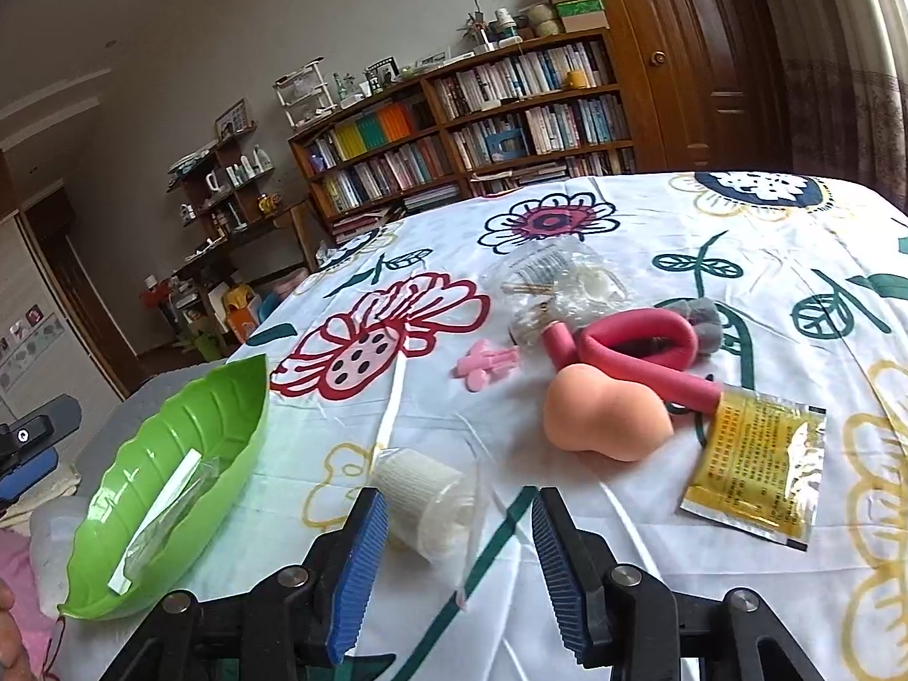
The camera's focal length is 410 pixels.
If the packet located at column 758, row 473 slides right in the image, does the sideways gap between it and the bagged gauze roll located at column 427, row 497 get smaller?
No.
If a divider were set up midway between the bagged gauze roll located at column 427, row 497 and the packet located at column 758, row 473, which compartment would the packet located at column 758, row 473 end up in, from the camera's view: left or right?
Right.
